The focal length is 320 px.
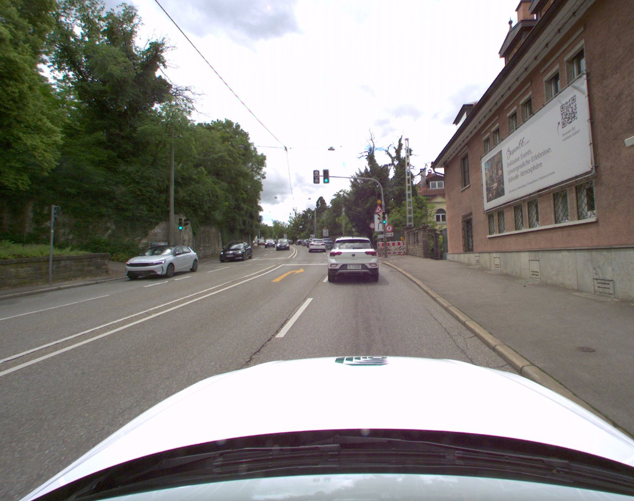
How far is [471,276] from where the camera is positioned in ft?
33.8

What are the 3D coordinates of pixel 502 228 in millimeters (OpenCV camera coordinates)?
(6667, -751, 10584)

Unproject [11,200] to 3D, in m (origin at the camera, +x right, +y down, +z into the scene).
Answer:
(-17.42, -2.93, 20.70)

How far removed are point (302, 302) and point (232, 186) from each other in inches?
1122

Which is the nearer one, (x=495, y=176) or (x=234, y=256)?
(x=495, y=176)

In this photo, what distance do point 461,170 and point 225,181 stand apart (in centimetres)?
2562

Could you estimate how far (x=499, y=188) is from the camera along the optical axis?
33.4 ft

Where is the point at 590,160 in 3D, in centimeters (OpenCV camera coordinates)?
(571, -184, 587)

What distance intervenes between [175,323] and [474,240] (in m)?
11.7

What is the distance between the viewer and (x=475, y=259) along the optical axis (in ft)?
42.0

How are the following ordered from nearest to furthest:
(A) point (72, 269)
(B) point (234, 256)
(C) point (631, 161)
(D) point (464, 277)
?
(C) point (631, 161), (D) point (464, 277), (A) point (72, 269), (B) point (234, 256)

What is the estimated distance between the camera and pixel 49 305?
9814 millimetres

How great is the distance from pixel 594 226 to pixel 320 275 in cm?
962

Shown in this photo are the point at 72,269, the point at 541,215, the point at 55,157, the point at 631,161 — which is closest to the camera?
the point at 631,161

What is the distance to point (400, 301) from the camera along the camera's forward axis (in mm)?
7596

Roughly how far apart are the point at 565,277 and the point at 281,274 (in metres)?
10.7

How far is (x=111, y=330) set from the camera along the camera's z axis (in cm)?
634

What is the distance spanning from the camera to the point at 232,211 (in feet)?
120

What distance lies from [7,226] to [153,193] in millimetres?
7461

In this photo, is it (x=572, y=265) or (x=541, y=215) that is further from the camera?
(x=541, y=215)

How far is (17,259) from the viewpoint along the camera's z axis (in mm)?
13146

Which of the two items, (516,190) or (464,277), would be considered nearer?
(516,190)

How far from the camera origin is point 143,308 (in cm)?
847
